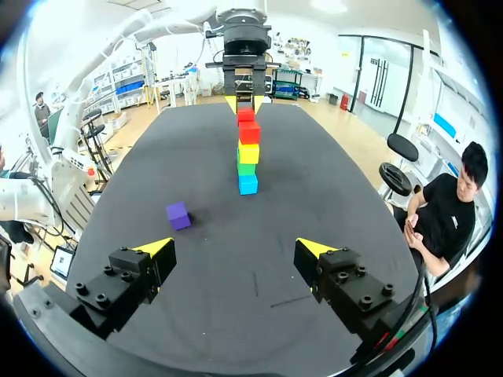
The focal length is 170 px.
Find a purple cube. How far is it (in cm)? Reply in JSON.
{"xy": [178, 214], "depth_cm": 23.5}
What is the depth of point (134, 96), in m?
3.417
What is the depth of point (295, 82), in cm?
348.5
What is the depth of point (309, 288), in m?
0.180
